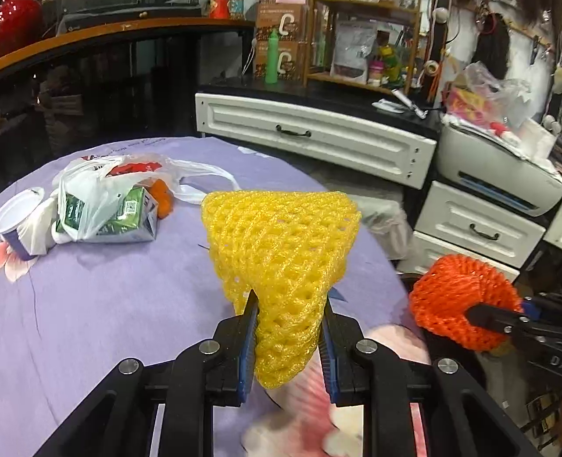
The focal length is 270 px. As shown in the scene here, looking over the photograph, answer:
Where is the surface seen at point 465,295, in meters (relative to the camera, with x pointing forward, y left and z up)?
(0.155, -0.130, -0.048)

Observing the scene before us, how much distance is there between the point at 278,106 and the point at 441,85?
594 millimetres

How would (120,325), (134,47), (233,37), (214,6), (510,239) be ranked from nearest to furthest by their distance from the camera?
1. (120,325)
2. (510,239)
3. (214,6)
4. (233,37)
5. (134,47)

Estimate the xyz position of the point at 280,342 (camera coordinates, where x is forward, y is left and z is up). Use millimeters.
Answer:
(88, 0, -39)

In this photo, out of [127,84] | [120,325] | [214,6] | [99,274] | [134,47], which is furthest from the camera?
[134,47]

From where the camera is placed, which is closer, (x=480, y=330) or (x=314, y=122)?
(x=480, y=330)

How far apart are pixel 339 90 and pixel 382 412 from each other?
0.915m

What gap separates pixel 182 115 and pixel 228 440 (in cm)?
150.8

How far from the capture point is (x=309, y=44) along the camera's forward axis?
0.793 m

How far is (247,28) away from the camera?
908 millimetres

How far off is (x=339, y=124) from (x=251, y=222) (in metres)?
0.658

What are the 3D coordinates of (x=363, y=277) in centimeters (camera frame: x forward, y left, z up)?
(24.3, -7.7, -4.6)

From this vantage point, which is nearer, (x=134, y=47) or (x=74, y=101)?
(x=74, y=101)

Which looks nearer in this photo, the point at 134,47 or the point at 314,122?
the point at 314,122

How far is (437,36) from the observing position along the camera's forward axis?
0.624 meters

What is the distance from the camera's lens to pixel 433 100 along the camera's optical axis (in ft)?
2.528

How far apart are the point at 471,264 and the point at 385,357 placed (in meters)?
0.160

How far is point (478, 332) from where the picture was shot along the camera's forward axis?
0.147 metres

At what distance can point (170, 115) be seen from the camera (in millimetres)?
1358

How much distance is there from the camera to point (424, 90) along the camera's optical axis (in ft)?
2.510

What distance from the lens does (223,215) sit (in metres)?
0.117

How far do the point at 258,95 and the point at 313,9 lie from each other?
35.5 centimetres

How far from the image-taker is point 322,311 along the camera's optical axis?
0.094m
